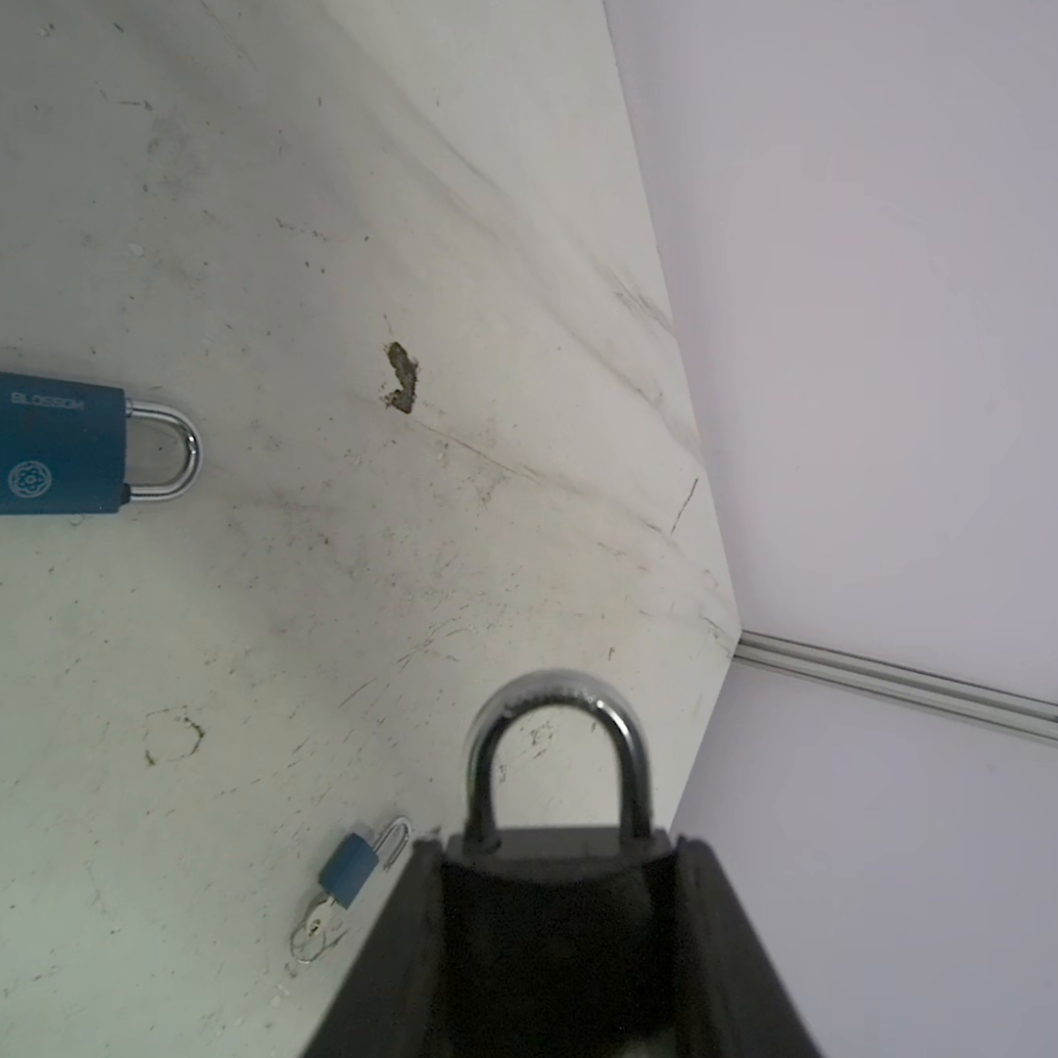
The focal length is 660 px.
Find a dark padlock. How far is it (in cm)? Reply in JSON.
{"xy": [558, 899], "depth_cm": 8.3}
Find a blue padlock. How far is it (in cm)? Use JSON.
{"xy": [49, 426], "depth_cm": 19.0}
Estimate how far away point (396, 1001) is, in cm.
6.7
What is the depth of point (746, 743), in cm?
81.2
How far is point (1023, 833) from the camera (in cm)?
66.3
